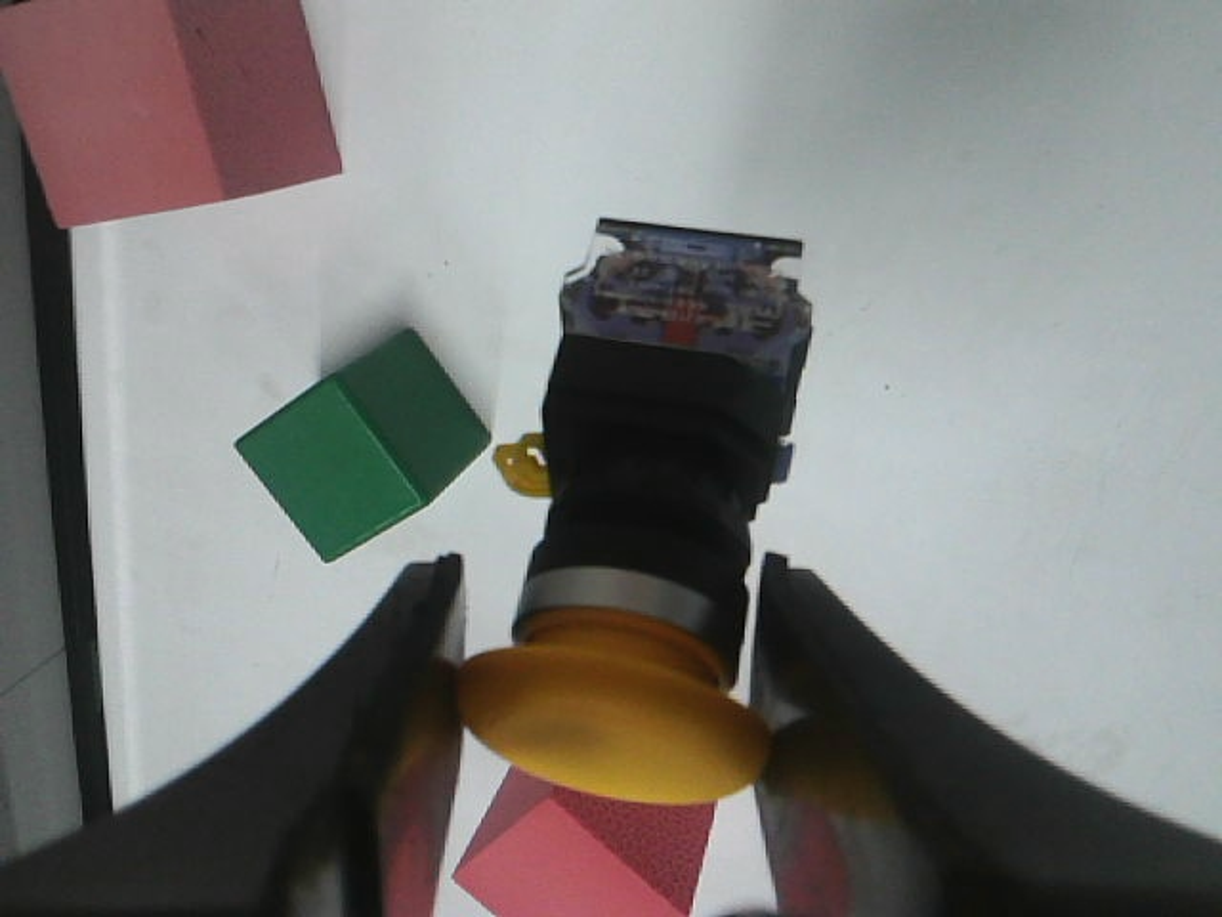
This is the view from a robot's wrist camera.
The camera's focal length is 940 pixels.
What's the overall length of the green cube? [centimetres] Number only.
6.3

Teleop here, how wide is the green cube so I can set the jaws? [centimetres] Number only.
4.5

From where this photo was taken, how far away is the green cube? [centimetres] Number only.
26.7

